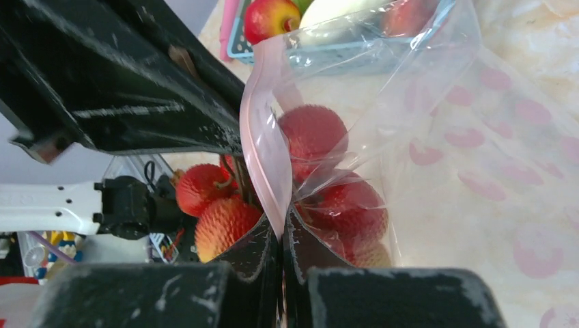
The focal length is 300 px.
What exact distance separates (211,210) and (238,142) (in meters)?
0.041

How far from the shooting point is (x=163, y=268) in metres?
0.033

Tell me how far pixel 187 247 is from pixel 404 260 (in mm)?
359

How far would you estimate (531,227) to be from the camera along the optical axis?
27.2cm

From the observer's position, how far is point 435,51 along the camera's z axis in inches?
13.24

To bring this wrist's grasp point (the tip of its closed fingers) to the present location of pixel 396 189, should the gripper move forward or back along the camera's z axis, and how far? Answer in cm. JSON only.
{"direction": "forward", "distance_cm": 19.8}

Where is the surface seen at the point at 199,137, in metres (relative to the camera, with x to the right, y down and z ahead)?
(-0.040, -0.013, 0.130)

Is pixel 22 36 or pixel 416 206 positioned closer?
pixel 22 36

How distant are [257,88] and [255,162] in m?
0.037

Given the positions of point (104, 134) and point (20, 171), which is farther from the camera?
point (20, 171)

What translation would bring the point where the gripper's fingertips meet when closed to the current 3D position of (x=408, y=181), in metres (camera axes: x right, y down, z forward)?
(0.142, -0.003, 0.192)

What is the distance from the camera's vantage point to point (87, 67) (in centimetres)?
11.4

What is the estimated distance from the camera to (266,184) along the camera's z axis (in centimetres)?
11.4

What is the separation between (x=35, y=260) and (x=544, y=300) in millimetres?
964

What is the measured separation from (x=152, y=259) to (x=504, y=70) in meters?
0.619

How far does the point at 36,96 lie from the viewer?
0.120 meters

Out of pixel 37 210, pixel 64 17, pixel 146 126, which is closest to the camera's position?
pixel 64 17

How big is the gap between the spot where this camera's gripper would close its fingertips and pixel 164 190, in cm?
48.6

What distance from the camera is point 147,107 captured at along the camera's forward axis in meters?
0.121

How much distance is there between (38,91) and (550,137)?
1.264ft

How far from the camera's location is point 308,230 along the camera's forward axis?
10.3cm

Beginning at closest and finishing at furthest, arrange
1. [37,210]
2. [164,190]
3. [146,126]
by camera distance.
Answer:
1. [146,126]
2. [37,210]
3. [164,190]

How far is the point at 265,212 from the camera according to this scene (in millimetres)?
116

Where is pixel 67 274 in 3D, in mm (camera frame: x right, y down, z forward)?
(-25, 12, 33)

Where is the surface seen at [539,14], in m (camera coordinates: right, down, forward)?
(0.260, -0.158, 0.305)

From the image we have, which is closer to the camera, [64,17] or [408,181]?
[64,17]

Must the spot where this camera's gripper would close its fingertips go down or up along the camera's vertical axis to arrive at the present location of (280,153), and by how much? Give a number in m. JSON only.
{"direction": "up", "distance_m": 0.026}
